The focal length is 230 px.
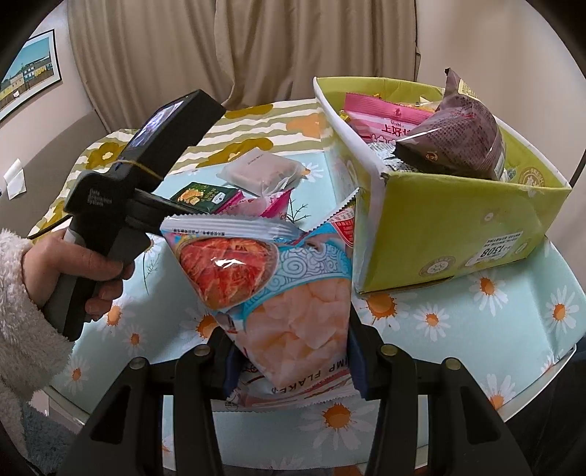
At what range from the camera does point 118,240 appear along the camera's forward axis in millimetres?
133

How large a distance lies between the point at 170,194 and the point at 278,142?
1.828ft

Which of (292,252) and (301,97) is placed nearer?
(292,252)

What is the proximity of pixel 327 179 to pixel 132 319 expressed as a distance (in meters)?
0.294

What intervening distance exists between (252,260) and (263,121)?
40.61 inches

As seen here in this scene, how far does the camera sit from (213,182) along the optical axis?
1.024ft

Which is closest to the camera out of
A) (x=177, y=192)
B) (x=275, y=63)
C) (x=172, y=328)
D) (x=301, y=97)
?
(x=172, y=328)

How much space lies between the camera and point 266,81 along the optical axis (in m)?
1.031

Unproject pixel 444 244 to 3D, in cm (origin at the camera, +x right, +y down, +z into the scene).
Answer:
(10.0, -0.4, 12.6)

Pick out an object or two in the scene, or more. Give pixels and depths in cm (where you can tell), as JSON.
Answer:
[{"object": "yellow-green corn carton", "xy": [458, 227], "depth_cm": 11.2}, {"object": "brown bag", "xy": [454, 143], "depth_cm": 11.4}, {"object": "fluffy sleeve", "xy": [30, 329]}]

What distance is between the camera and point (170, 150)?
0.129m

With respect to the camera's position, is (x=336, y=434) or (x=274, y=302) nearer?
(x=274, y=302)

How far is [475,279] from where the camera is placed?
0.578 ft

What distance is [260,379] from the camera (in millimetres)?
86

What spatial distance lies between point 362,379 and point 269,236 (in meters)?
0.066

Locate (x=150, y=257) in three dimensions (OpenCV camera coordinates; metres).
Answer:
(-0.174, 0.009, 0.236)

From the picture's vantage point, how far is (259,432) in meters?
0.120

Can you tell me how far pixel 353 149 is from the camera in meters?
0.114
